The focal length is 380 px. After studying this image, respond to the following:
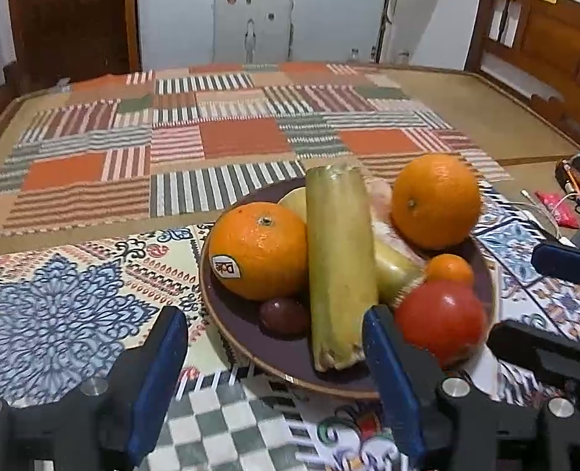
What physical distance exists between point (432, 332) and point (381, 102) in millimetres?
986

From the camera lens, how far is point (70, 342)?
20.0 cm

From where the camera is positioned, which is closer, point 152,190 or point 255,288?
point 255,288

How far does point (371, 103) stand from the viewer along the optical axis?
40.04 inches

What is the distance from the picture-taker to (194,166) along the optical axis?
0.694m

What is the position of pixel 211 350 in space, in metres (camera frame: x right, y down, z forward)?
(-0.045, 0.068, 0.210)

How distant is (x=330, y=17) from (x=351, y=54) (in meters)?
0.285

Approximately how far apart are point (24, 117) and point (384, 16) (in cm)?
181.6

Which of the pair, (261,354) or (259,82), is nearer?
(261,354)

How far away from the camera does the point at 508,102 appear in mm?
1257

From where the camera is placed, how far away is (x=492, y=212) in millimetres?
335

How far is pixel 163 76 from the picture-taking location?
108.6 cm

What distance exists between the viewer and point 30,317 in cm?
20.8

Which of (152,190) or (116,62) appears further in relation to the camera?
(116,62)

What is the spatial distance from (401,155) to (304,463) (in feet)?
2.403

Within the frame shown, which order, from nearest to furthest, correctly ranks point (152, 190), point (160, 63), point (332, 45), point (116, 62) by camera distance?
point (152, 190) → point (160, 63) → point (332, 45) → point (116, 62)

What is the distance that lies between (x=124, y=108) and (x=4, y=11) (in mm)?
2016

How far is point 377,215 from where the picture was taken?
264 millimetres

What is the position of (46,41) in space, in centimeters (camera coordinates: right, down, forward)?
(-166.0, -131.2, 192.9)

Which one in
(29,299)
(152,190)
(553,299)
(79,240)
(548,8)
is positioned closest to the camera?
(29,299)

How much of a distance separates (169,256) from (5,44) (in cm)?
274.3

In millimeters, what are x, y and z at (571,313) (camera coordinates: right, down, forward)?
(230, 67, 241)

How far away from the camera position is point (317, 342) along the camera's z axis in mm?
180
